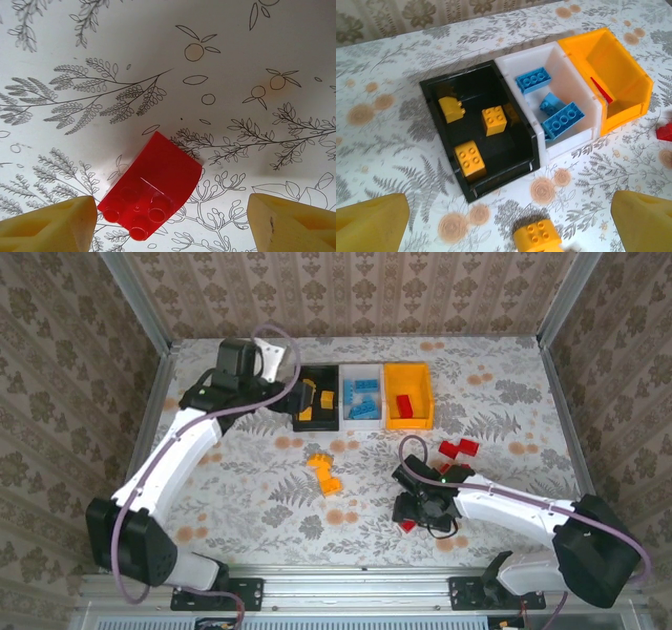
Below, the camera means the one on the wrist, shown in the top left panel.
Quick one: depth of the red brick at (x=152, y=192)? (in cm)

10.1

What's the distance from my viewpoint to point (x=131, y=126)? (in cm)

10.8

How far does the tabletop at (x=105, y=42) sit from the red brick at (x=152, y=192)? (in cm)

7.5

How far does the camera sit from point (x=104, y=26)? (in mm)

94

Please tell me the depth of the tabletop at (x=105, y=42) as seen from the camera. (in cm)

9.6

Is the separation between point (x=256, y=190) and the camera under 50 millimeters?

No

